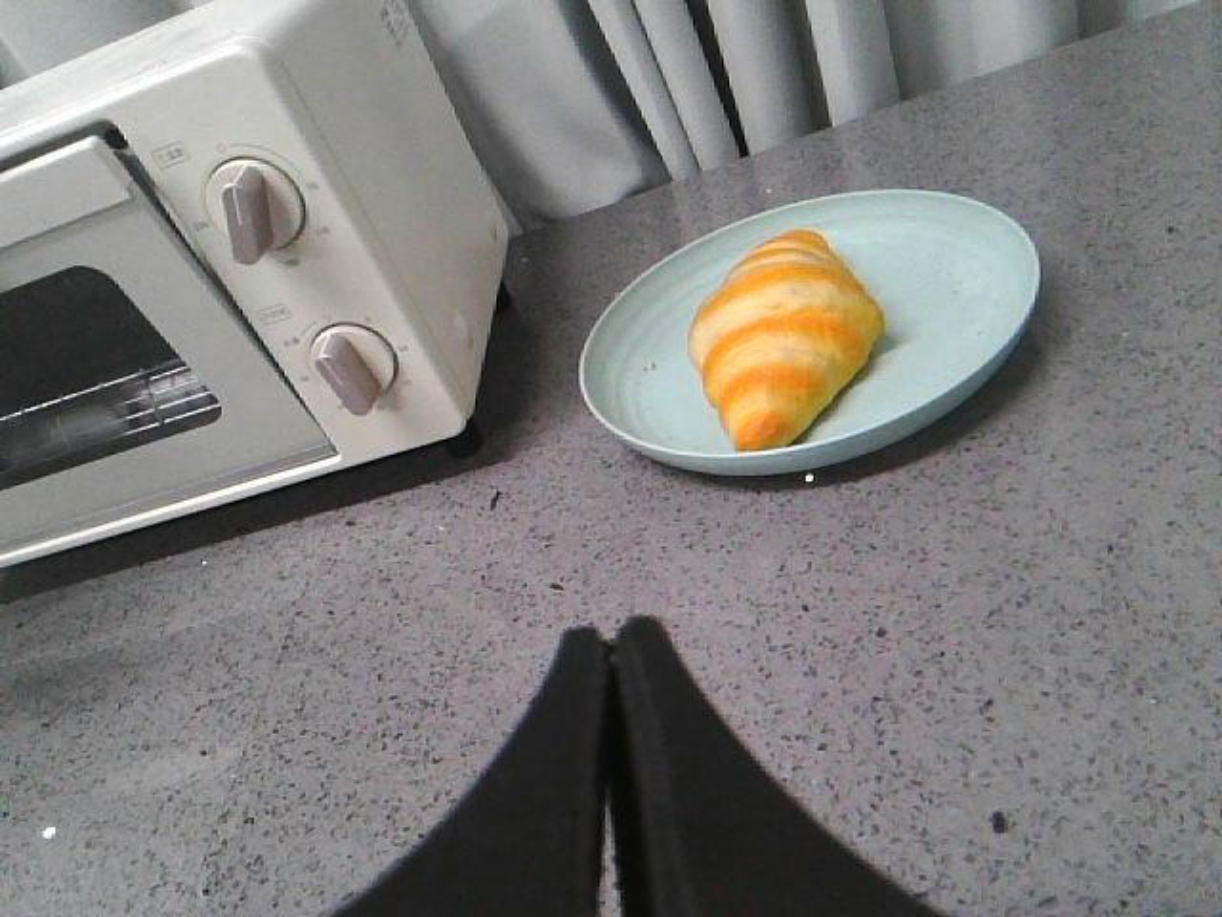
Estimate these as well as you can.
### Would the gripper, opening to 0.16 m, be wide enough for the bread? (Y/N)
Y

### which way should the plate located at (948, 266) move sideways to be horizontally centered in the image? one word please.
left

